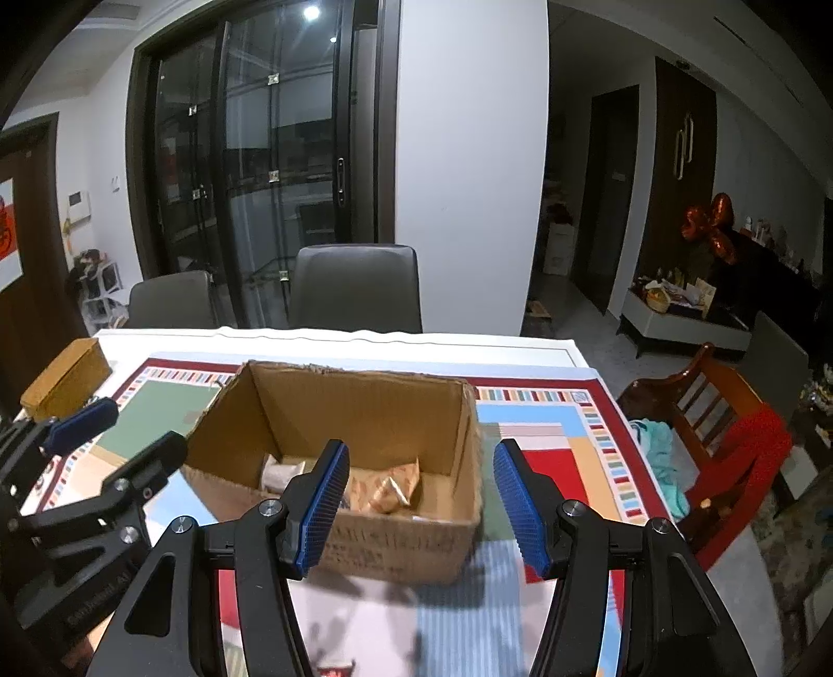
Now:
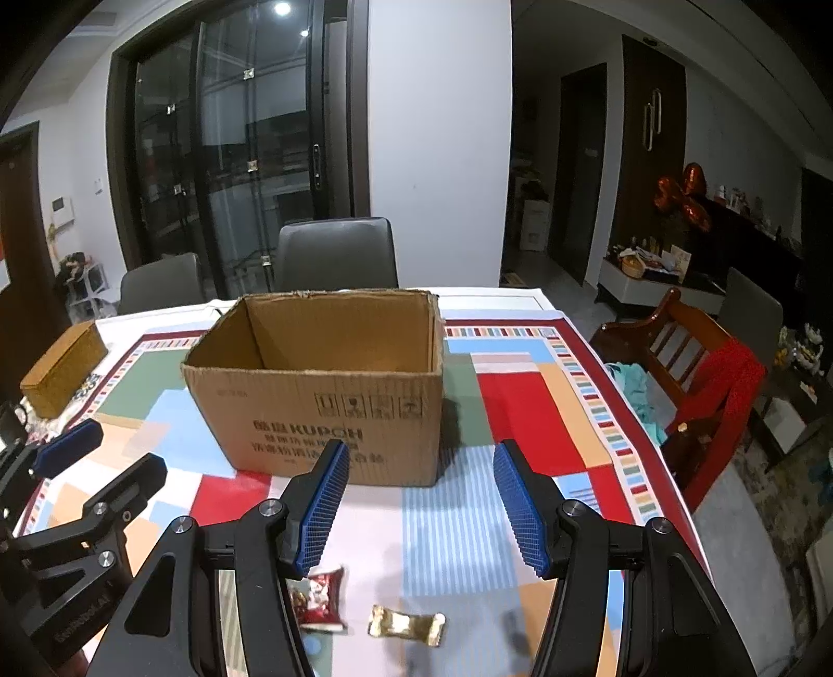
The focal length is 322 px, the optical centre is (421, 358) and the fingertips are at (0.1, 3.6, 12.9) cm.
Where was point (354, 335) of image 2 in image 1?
[374, 416]
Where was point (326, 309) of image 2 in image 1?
[343, 388]
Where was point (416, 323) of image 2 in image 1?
[447, 410]
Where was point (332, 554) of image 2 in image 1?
[344, 649]
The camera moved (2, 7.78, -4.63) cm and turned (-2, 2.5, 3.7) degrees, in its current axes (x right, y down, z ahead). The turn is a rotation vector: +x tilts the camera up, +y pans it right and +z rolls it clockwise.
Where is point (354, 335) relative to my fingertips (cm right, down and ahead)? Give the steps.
Same point in image 1: (374, 416)
Lens distortion: small
Without the rotation = (374, 416) rotated by (2, -2.5, -3.7) degrees = (363, 408)
Disparity in y = 408 - 335 = 73 px
Pixels from centre = 408 - 358 = 50 px
Depth = (focal length * move down - pixels from centre * move ahead) / disparity = (322 * 7.78 - 50 * (-4.63)) / 73 = (2505.16 - (-231.5)) / 73 = 2736.66 / 73 = 37.5 cm
Right of the camera: about -8.0 cm
Down from the camera: about -2.8 cm
Offset = (right, down, depth) - fingertips = (-8.0, -2.8, 37.5) - (0.1, 3.6, 12.9) = (-8.1, -6.4, 24.6) cm
Is that point where the fingertips would close? no
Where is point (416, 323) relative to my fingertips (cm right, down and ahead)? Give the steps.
Same point in image 1: (447, 410)
Lens distortion: small
Without the rotation = (447, 410) rotated by (2, -2.5, -3.7) degrees = (436, 397)
Disparity in y = 397 - 323 = 74 px
Pixels from centre = 397 - 358 = 39 px
Depth = (focal length * move down - pixels from centre * move ahead) / disparity = (322 * 7.78 - 39 * (-4.63)) / 74 = (2505.16 - (-180.57)) / 74 = 2685.73 / 74 = 36.3 cm
Right of the camera = (x - centre x) * depth / focal length = (416 - 421) * 36.3 / 322 = -0.6 cm
Down from the camera = (y - centre y) * depth / focal length = (323 - 358) * 36.3 / 322 = -3.9 cm
Offset = (right, down, depth) - fingertips = (-0.6, -3.9, 36.3) - (0.1, 3.6, 12.9) = (-0.7, -7.5, 23.4) cm
Is that point where the fingertips would close? no
